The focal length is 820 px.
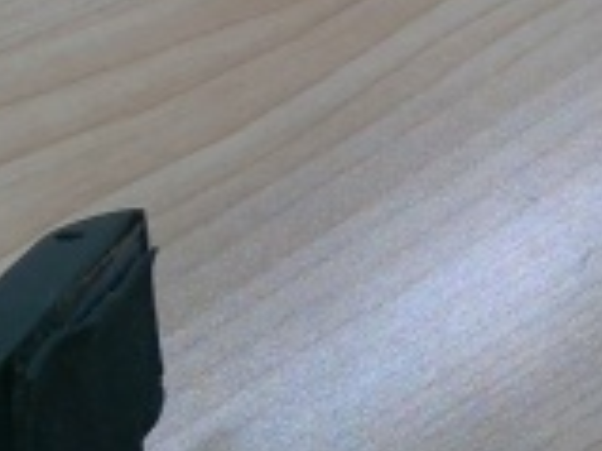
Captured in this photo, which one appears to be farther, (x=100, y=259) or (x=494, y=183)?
(x=494, y=183)

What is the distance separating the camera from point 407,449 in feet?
0.41

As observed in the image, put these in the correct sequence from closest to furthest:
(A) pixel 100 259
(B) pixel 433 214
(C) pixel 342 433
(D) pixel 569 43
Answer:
(A) pixel 100 259, (C) pixel 342 433, (B) pixel 433 214, (D) pixel 569 43

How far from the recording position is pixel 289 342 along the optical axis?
13.4 cm

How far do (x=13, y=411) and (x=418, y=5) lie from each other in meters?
0.13

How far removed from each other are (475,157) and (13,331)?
0.320 feet

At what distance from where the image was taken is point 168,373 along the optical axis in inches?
5.20

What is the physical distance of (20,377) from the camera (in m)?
0.07

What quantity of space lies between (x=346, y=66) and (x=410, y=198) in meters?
0.03

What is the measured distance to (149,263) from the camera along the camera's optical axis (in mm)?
103

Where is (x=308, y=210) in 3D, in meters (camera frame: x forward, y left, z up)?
(0.148, -0.002, 0.003)

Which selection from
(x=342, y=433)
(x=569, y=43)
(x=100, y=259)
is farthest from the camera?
(x=569, y=43)

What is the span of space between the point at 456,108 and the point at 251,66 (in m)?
0.04

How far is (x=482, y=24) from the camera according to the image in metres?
0.17

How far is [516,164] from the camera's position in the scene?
0.497 feet

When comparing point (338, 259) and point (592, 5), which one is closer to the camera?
point (338, 259)

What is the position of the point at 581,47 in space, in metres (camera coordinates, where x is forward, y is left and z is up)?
(0.166, -0.058, 0.037)

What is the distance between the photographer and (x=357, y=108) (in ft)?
0.52

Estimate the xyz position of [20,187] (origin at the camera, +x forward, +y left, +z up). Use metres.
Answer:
(0.153, 0.049, 0.006)

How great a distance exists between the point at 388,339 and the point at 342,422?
0.053 ft

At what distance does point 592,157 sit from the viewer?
15.2cm

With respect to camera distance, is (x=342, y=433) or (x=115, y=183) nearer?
(x=342, y=433)
